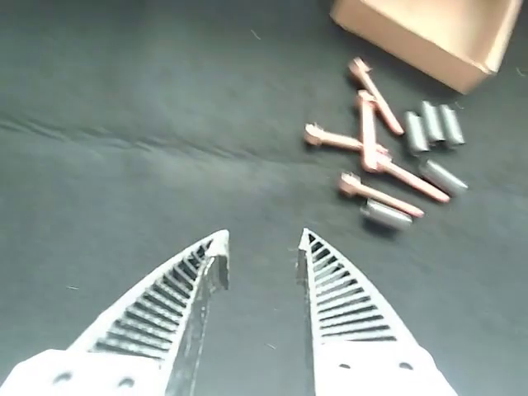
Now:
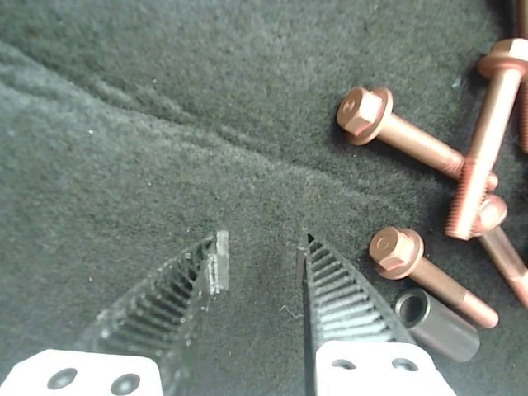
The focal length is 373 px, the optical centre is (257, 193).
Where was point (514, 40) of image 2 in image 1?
[361, 93]
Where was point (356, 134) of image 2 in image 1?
[314, 143]
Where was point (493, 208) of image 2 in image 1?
[379, 155]
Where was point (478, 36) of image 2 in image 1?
[350, 97]
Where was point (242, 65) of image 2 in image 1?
[264, 132]
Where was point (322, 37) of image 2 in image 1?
[289, 115]
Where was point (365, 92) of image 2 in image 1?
[309, 127]
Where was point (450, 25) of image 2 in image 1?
[337, 96]
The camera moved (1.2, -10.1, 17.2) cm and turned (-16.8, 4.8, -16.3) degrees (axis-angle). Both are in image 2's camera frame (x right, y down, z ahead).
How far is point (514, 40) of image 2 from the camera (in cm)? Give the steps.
Same point in image 1: (361, 93)
Lens distortion: small
With the camera's turn undone = (361, 93) rotated by (16.8, -4.8, 16.3) degrees = (381, 2)
Disparity in x = 381 - 514 = -133 px
Pixels from centre = 381 - 257 = 124 px
Depth = (focal length * move right - pixels from centre * move ahead) / disparity = (373 * 1.2 - 124 * 17.2) / (-133) = (447.6 - 2132.8) / (-133) = -1685.2 / (-133) = 12.7 cm
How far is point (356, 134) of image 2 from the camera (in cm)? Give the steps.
Same point in image 1: (314, 143)
Lens distortion: small
With the camera's turn undone = (314, 143) rotated by (16.8, -4.8, 16.3) degrees = (315, 42)
Disparity in y = 42 - 134 = -92 px
Pixels from centre = 42 - 193 = -151 px
Depth = (focal length * move down - pixels from centre * move ahead) / disparity = (373 * (-10.1) - (-151) * 17.2) / (-92) = (-3767.3 - (-2597.2)) / (-92) = -1170.1 / (-92) = 12.7 cm
